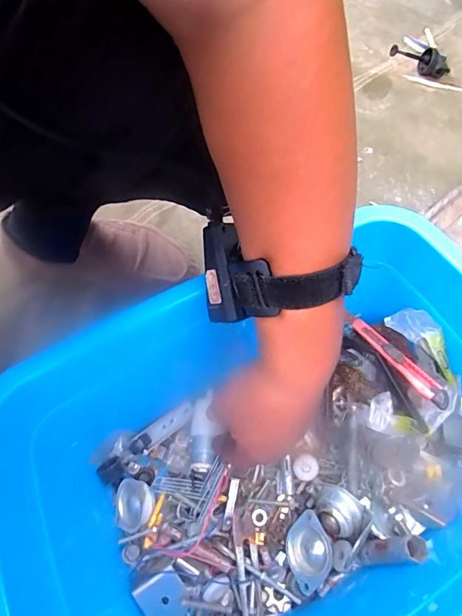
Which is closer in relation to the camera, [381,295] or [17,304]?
[381,295]

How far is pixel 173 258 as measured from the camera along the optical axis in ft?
1.934

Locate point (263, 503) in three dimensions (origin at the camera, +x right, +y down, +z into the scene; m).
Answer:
(0.034, 0.199, 0.456)

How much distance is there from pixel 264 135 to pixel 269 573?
0.383 meters

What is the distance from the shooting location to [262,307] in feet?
0.864

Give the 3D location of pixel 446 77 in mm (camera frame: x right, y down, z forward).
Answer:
(370, -396, 729)

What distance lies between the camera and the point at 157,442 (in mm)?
480

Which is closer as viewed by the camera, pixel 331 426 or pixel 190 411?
pixel 331 426

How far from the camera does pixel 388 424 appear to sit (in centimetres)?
37.7

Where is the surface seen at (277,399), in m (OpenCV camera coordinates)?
(0.031, 0.060, 0.290)

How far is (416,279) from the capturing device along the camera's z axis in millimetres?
387

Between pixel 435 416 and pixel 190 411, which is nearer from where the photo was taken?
pixel 435 416

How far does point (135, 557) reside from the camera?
0.431 meters

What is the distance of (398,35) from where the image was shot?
30.74 inches

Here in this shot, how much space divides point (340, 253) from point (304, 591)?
0.318 metres

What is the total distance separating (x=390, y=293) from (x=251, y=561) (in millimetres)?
283

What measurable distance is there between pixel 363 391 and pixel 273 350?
0.201 meters

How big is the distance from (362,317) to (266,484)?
0.657ft

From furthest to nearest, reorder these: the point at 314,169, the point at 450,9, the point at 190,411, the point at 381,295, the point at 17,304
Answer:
1. the point at 450,9
2. the point at 17,304
3. the point at 190,411
4. the point at 381,295
5. the point at 314,169

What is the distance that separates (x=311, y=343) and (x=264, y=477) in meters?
0.254

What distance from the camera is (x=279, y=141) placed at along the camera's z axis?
0.690 ft

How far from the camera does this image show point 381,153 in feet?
2.177

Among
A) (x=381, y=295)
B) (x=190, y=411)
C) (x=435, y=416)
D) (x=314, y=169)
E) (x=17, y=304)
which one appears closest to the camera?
(x=314, y=169)
